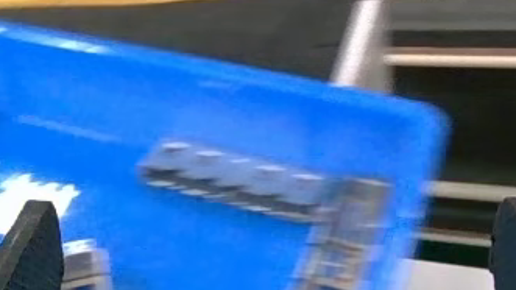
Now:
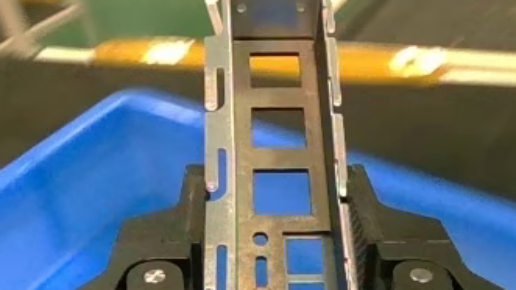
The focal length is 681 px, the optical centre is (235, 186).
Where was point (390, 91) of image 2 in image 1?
[188, 3]
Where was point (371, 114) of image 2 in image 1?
[172, 23]
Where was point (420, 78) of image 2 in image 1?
out of view
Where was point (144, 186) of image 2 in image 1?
out of view
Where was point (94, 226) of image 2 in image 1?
out of view
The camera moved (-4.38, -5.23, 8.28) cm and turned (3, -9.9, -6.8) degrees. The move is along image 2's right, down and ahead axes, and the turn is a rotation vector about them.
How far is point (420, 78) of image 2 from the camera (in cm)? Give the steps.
In image 1: out of view, so can't triangulate
Depth ~ 54.2 cm
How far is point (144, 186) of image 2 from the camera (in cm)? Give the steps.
In image 1: out of view, so can't triangulate
Depth ~ 41.4 cm
